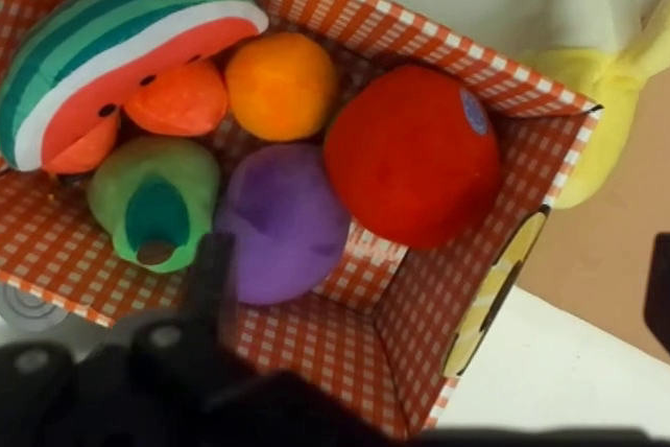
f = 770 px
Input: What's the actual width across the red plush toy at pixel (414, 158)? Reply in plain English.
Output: Side to side, the width of the red plush toy at pixel (414, 158) is about 75 millimetres.
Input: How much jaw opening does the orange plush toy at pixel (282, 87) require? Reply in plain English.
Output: The true width of the orange plush toy at pixel (282, 87) is 54 millimetres.
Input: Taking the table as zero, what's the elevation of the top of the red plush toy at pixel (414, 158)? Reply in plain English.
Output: Measured up from the table, the highest point of the red plush toy at pixel (414, 158) is at 94 millimetres.
